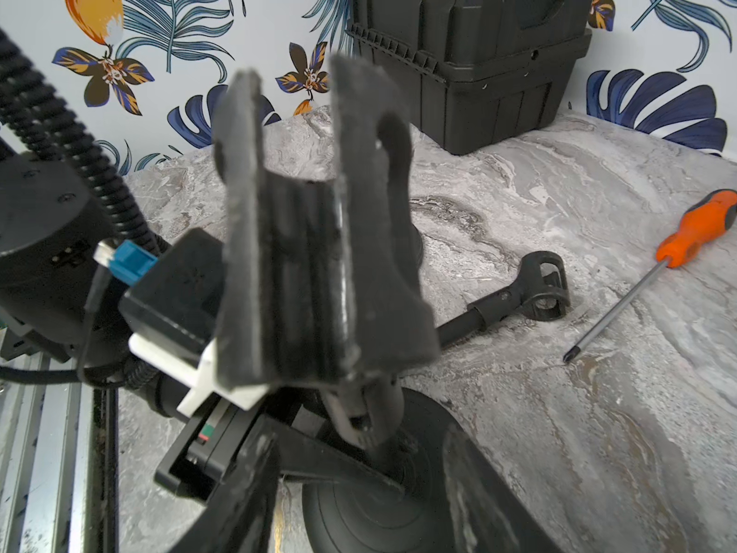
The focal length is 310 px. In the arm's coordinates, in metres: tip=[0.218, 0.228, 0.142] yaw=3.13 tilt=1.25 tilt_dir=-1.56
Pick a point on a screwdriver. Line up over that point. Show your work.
Screwdriver: at (709, 218)
Where the gripper would land: (382, 528)
Offset right in the picture ≈ 0.313 m
Offset up in the picture ≈ 0.210 m
Picture right, in the arm's axes = (cos(yaw), sin(yaw)) = (cos(3.13), sin(3.13)) = (-1.000, 0.012)
Picture up, in the arm's axes = (-sin(yaw), cos(yaw)) = (-0.012, -1.000)
Move = offset right × picture right + offset up × picture up = 0.313 × (-1.000, 0.012) + 0.210 × (-0.012, -1.000) = (-0.316, -0.206) m
New position = tip + move = (0.218, 0.228) + (-0.316, -0.206) = (-0.098, 0.022) m
Length of the move = √((-0.316)² + (-0.206)²) = 0.377 m
Lined up to begin with (within 0.02 m)? 0.377 ≥ 0.02, so no
